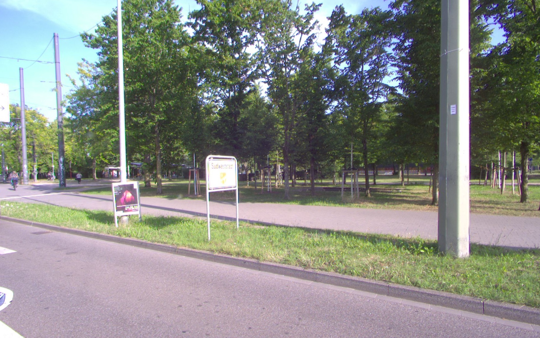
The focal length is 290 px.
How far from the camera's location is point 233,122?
1421 centimetres

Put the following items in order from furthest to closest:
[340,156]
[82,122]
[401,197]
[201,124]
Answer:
[340,156] → [82,122] → [201,124] → [401,197]

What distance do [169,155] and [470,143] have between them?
18843 millimetres

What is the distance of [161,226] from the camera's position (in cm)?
764

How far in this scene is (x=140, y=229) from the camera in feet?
24.0

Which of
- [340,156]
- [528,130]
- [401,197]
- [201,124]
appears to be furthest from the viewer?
[340,156]

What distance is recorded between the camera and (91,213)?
1007cm

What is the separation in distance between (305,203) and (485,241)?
21.5ft

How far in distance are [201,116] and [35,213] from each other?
28.2 ft

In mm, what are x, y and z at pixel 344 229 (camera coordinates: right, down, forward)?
(1730, 1361, 6734)

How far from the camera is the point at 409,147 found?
9950mm

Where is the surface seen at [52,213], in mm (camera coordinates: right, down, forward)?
(-8080, 1580, 10736)

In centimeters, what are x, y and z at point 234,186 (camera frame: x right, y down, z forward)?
(-83, 40, 682)

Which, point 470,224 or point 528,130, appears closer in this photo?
point 470,224

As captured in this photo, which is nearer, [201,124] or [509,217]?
[509,217]

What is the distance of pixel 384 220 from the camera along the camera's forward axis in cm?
770

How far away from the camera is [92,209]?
453 inches

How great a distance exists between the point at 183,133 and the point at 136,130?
2.93 metres

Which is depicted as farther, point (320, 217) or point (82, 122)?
point (82, 122)

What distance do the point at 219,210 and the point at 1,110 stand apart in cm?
1421

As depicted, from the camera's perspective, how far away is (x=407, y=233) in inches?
241

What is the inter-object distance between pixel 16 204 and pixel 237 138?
11.0 meters

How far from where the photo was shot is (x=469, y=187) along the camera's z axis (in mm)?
4564
